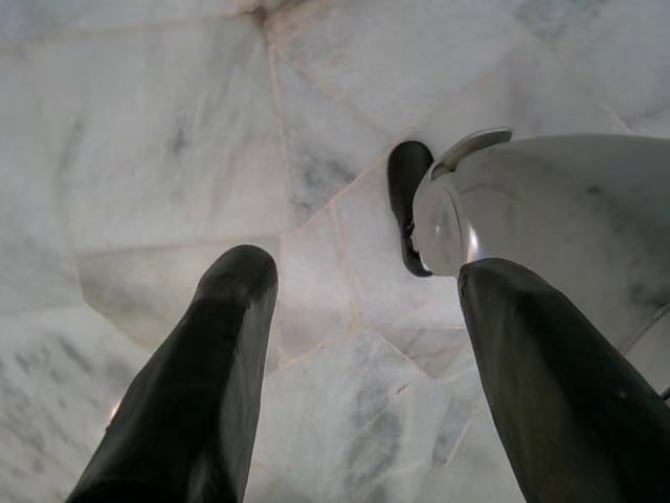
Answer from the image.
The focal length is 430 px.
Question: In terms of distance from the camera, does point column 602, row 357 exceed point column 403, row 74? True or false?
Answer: false

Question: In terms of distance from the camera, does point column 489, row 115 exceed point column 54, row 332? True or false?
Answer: false

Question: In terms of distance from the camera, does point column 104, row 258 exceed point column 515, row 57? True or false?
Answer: true

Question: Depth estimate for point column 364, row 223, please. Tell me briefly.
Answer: Maybe 633 mm.

